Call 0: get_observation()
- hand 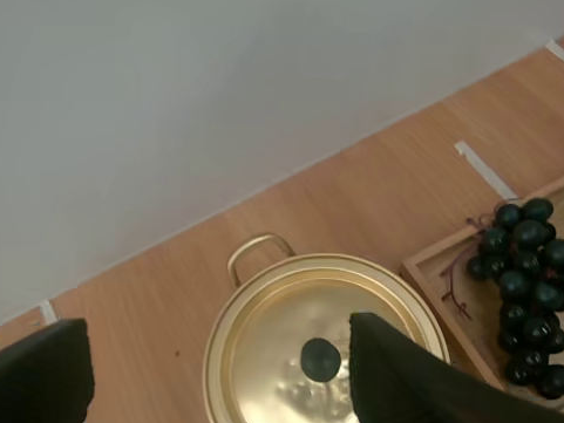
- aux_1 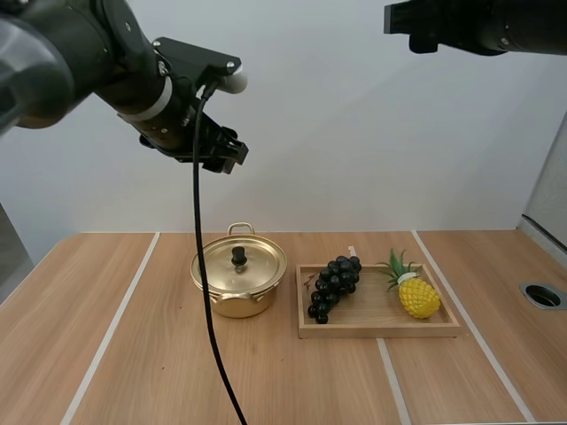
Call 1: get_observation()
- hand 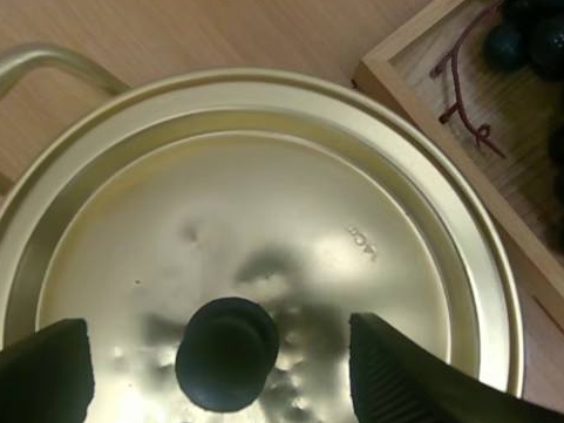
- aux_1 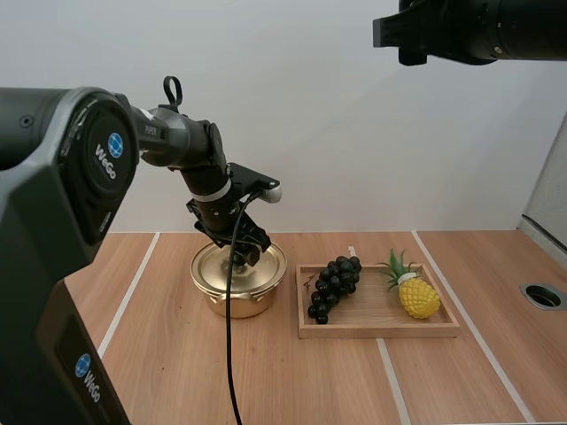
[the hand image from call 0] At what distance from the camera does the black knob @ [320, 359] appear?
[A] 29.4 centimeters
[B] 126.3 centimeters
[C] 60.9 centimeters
[A]
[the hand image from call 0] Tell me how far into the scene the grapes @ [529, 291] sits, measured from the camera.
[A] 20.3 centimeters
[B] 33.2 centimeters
[B]
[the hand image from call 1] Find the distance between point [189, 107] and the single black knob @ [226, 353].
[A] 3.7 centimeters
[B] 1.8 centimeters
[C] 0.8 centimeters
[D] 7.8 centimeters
[D]
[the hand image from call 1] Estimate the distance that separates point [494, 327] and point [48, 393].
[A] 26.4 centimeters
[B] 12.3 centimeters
[B]
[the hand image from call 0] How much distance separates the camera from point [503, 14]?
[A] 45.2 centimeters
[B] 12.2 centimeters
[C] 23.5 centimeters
[A]
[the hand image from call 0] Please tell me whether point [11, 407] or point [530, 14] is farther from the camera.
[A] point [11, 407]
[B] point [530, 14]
[B]
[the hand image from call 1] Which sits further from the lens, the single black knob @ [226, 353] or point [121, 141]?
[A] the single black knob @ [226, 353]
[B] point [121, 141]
[B]
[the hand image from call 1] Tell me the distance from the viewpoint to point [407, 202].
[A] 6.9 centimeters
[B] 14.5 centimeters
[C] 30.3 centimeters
[B]
